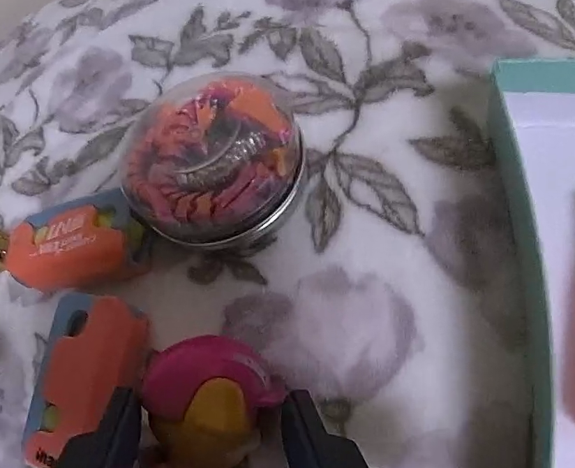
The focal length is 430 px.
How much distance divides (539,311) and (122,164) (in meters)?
0.157

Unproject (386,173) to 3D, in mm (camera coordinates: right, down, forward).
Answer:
(38, -23, 158)

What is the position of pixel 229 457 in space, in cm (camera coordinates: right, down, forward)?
(-1.4, 5.9, 10.3)

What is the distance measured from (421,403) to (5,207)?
23.8cm

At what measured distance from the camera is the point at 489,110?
144mm

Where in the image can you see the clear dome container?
[217, 165]

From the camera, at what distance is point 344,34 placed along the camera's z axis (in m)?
0.196

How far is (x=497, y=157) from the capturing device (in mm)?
145

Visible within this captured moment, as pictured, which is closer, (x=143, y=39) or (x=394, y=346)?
(x=394, y=346)

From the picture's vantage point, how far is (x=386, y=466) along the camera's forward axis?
0.113 meters

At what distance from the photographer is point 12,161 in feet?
0.763

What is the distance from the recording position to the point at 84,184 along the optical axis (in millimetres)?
202

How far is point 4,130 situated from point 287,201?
0.234 metres

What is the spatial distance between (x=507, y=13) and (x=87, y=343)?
24.6 cm

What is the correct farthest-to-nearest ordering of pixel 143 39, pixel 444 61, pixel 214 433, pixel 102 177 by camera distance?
1. pixel 143 39
2. pixel 102 177
3. pixel 444 61
4. pixel 214 433

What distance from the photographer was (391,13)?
19.6cm

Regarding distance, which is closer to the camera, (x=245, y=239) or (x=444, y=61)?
(x=245, y=239)

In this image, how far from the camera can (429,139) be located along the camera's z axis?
0.160m
